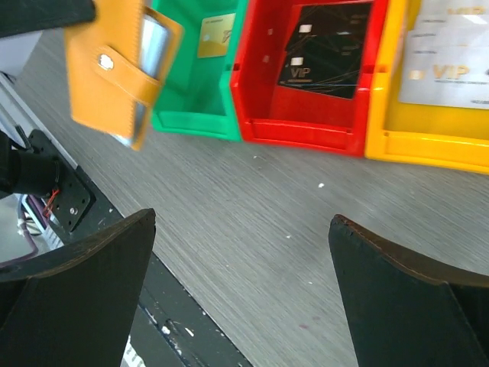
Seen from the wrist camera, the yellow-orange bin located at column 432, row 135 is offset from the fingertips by 14.5cm right.
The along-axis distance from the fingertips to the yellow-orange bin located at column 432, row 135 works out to 9.2cm.
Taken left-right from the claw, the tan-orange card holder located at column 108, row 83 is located 9.9cm left.
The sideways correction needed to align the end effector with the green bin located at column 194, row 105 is 6.3cm left.
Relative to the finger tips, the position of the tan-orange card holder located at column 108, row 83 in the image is higher.
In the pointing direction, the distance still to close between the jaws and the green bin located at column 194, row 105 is 23.4cm.
